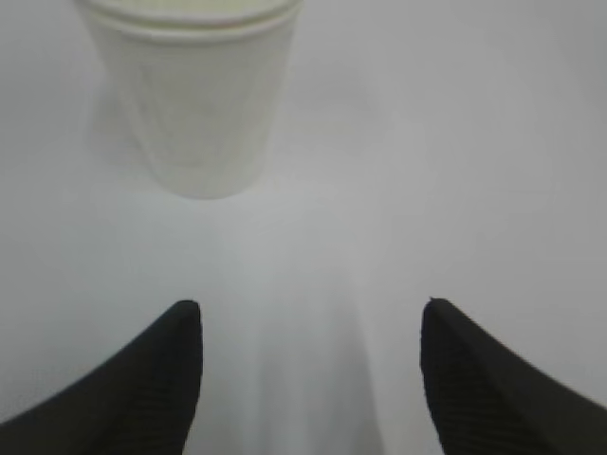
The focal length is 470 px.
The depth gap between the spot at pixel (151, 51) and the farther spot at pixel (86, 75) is 0.118 m.
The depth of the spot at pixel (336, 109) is 0.246 m.
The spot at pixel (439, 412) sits 0.105 m from the camera.
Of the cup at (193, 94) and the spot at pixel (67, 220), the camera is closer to the cup at (193, 94).
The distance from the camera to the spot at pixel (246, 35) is 0.133 m.
